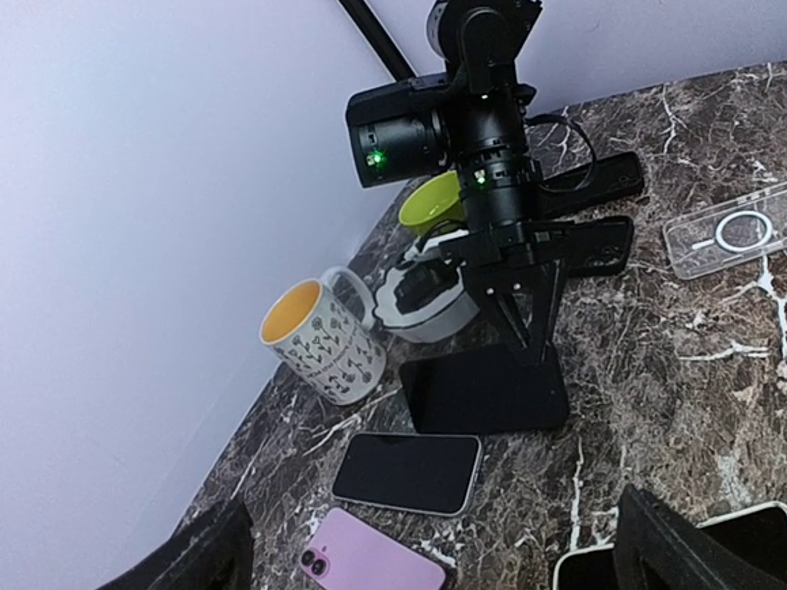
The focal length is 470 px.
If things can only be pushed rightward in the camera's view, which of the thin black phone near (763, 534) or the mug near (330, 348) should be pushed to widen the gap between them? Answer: The thin black phone.
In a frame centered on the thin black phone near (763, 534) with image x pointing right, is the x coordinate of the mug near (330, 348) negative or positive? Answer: Negative.
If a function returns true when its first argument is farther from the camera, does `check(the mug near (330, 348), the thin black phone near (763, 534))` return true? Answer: Yes.
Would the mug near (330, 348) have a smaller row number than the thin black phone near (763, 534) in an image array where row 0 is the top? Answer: Yes.
